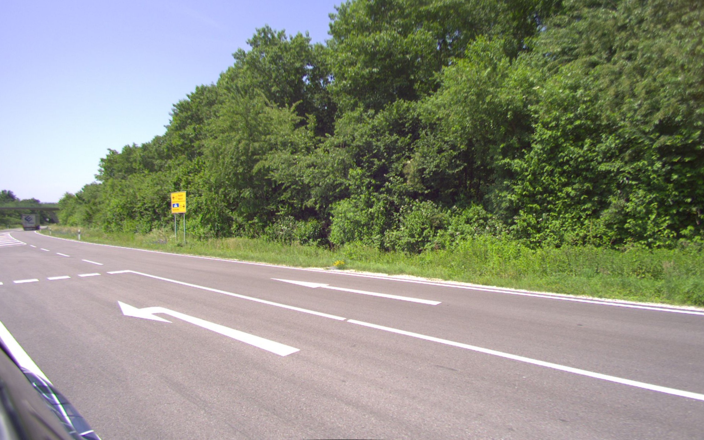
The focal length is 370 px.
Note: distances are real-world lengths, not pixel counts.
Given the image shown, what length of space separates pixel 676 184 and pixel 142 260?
18.8 metres

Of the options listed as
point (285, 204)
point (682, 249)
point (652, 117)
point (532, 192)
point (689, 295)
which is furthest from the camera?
point (285, 204)

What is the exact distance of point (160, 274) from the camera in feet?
36.0

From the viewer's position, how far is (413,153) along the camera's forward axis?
54.6ft

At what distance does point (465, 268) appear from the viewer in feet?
36.8

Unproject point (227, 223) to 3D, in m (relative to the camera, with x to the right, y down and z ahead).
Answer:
(-8.29, 0.31, 25.45)

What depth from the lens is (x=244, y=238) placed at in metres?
23.6

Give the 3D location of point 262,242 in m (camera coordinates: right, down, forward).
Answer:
(-4.50, 1.23, 19.54)

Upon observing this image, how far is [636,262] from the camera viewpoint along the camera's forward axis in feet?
27.8

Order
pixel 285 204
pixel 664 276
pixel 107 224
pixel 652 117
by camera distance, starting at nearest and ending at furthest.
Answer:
pixel 664 276 < pixel 652 117 < pixel 285 204 < pixel 107 224

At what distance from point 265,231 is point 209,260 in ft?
22.5

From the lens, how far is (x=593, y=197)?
36.8 feet

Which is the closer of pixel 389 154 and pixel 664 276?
pixel 664 276

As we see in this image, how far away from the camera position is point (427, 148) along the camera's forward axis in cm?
1565

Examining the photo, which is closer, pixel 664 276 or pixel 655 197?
pixel 664 276

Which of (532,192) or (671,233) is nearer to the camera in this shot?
(671,233)

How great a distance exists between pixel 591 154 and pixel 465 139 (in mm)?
3894

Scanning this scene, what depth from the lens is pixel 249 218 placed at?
82.2 ft

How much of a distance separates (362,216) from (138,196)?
94.3 feet

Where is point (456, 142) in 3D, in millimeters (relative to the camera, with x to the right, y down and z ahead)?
(4283, -2870, 14204)

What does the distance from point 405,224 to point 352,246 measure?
2879 millimetres

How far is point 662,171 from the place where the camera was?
9.66m

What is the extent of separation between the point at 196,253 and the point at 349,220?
880cm
